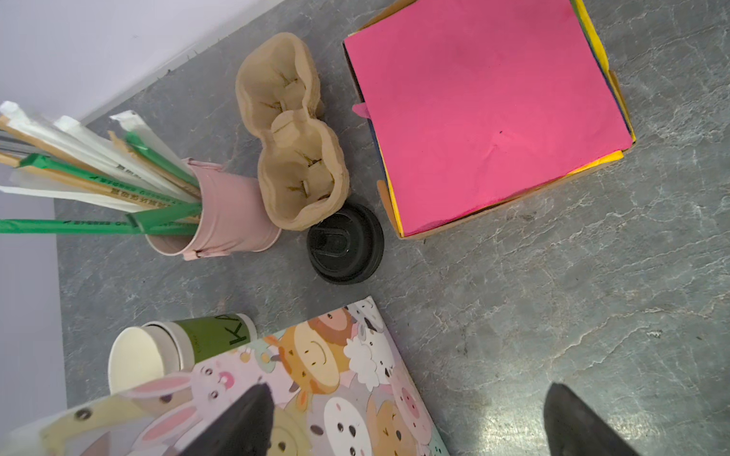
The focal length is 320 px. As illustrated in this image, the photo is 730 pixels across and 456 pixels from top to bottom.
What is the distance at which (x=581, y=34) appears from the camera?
0.237 m

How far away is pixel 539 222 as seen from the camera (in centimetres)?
29.4

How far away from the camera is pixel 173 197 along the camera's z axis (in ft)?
1.159

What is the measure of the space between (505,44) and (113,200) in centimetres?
38.6

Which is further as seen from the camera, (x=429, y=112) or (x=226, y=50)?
(x=226, y=50)

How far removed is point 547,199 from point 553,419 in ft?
0.825

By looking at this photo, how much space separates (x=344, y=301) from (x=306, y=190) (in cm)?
13.3

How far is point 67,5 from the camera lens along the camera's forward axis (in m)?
0.461

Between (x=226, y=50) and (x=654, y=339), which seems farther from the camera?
(x=226, y=50)

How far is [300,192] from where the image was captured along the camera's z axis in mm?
403

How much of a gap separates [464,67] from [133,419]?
0.315 metres

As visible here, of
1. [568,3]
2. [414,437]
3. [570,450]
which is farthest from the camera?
[414,437]

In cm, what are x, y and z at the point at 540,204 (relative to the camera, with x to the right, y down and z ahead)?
(17.2, -2.2, 29.4)

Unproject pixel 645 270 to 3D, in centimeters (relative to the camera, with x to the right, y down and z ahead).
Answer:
(24.5, 3.5, 25.3)

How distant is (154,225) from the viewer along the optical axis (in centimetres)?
35.2

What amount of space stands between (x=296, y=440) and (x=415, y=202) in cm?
19.5

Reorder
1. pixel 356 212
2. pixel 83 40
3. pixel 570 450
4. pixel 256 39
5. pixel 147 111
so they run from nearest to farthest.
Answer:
1. pixel 570 450
2. pixel 356 212
3. pixel 256 39
4. pixel 83 40
5. pixel 147 111

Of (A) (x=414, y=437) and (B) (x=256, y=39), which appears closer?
(A) (x=414, y=437)

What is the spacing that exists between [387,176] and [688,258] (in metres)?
0.271

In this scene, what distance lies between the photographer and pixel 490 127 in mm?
272

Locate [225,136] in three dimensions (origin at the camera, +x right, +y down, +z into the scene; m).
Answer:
(-0.200, -0.126, 0.499)

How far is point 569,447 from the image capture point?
83 millimetres

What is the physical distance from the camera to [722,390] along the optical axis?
227mm
